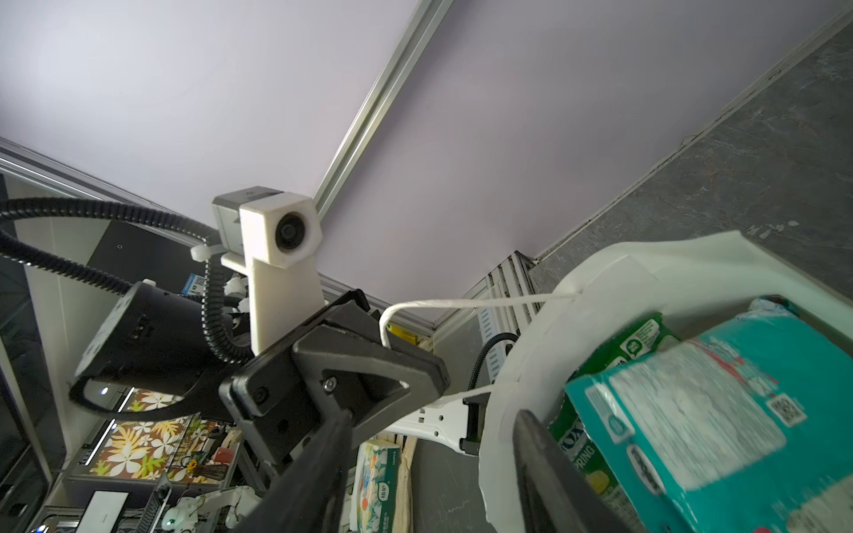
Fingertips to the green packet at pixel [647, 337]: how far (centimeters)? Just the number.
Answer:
15.8
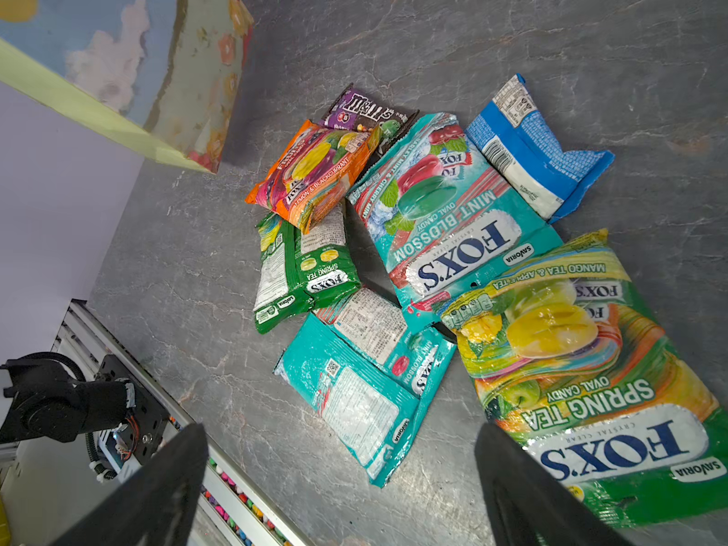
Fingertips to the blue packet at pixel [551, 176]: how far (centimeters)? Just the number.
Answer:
24.4
